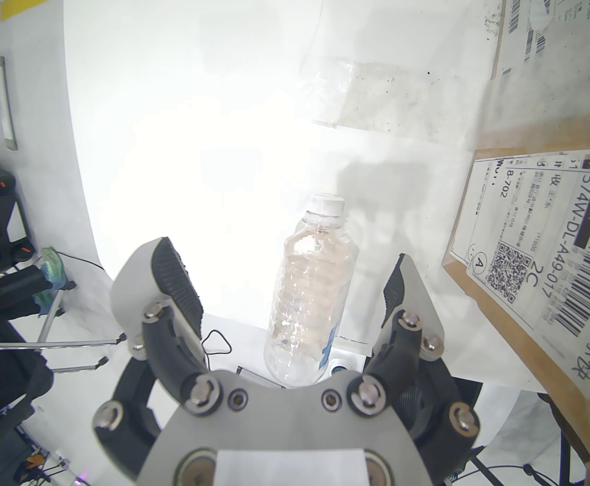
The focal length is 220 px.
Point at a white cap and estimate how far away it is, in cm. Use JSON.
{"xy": [324, 205], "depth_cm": 16.0}
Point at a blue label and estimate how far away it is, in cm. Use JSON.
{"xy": [328, 346], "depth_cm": 19.8}
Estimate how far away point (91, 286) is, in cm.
128.3
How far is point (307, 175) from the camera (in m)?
0.197
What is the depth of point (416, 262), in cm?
20.0
